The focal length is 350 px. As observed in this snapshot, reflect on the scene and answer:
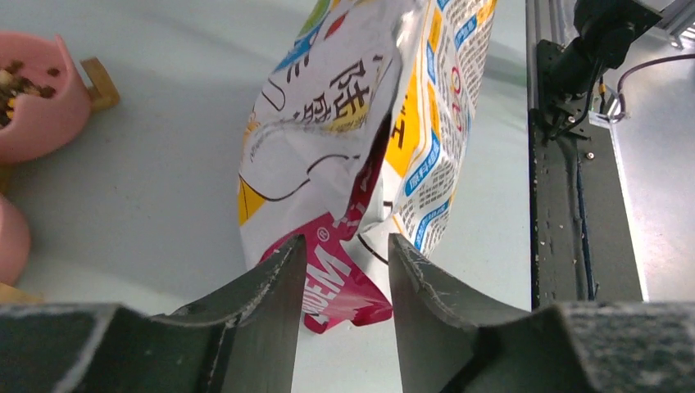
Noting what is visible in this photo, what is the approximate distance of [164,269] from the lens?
0.985 feet

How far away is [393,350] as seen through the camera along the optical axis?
303mm

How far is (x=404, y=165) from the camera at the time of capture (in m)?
0.146

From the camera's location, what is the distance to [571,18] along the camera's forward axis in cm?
64.5

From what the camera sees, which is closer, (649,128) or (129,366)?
(129,366)

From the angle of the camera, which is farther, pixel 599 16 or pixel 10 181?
pixel 599 16

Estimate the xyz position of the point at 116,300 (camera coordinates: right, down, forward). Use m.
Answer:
(-0.188, 0.083, 0.282)

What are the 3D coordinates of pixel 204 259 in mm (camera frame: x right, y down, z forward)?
(-129, 56, 311)

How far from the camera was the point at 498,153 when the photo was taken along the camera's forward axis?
0.444 m

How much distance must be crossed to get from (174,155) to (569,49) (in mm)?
527

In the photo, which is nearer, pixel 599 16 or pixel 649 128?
pixel 599 16

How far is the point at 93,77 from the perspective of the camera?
0.338 m

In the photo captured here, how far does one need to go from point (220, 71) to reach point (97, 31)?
6.18 inches

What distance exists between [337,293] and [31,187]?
12.36 inches

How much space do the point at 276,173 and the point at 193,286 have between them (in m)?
0.177

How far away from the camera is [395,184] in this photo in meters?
0.142

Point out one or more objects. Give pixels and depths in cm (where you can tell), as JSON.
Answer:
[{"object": "pink bowl", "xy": [51, 123], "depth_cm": 30.2}, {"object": "bag", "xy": [352, 123], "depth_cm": 14.6}, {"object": "kibble", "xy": [11, 82]}]

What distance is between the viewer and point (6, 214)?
25.2 cm
